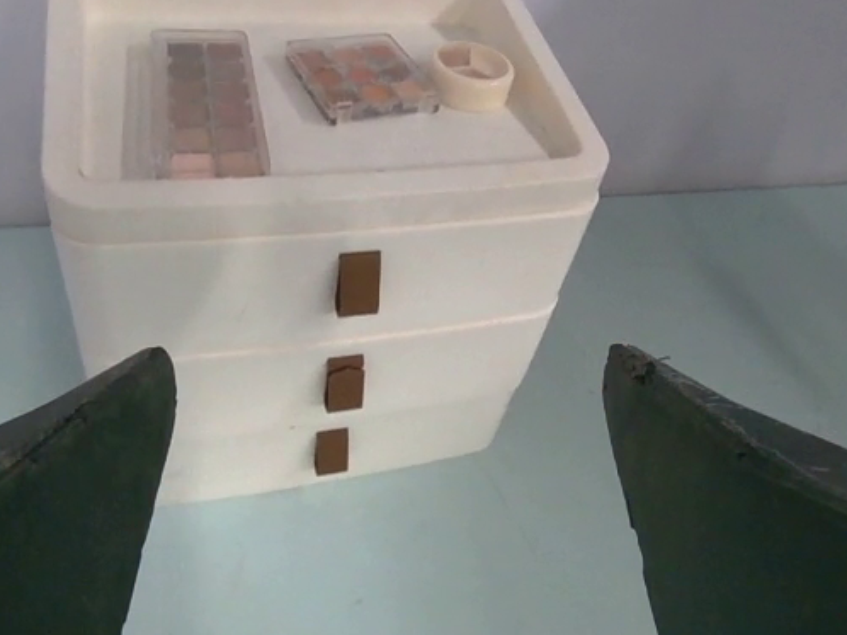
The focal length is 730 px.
**Does the width of the round compact near column 470, row 72 exceed 9 cm?
A: Yes
B: No**
B

**Say how far the palette near column 359, row 75 is from the round compact near column 470, row 72.
A: 13.2 cm
B: 1.4 cm
C: 3.0 cm
D: 6.3 cm**
D

**Give me the range from the camera to the round compact near column 470, row 72.
A: 41.3 cm
B: 20.8 cm**
A

